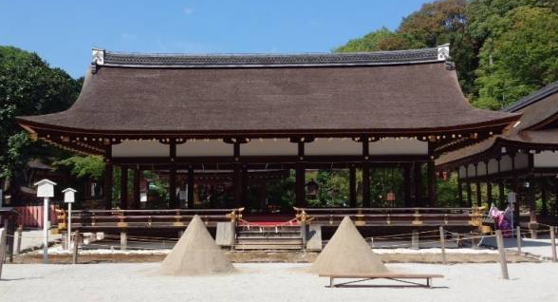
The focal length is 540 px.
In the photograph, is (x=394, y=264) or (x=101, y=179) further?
(x=101, y=179)

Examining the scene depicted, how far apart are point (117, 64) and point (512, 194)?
55.3ft

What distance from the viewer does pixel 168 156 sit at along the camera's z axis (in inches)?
727

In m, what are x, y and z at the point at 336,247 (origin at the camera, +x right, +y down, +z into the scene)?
(1.22, 2.05, 11.58)

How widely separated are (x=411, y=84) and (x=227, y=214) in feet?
28.6

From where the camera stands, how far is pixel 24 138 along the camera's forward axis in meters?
32.8

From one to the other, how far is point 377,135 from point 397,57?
6595mm

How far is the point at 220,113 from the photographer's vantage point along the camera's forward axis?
60.6 feet

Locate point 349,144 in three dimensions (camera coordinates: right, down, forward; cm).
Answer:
(241, -21, 1859)

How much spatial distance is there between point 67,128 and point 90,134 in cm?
67

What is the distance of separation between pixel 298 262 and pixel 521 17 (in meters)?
35.7

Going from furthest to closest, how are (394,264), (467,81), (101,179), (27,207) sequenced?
1. (467,81)
2. (101,179)
3. (27,207)
4. (394,264)

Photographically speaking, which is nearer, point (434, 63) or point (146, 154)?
point (146, 154)

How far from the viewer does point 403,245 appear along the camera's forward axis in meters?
17.2

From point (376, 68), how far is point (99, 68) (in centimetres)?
1126

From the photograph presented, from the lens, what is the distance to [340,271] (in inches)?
439

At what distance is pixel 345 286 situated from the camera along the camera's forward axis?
9.90 m

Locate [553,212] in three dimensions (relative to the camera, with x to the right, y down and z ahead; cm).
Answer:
(1472, 328, 2939)

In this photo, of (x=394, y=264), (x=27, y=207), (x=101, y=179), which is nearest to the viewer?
(x=394, y=264)

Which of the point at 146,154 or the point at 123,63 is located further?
the point at 123,63

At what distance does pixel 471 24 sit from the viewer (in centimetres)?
5146

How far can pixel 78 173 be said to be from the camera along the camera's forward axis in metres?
37.4

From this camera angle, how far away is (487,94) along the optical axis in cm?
3859
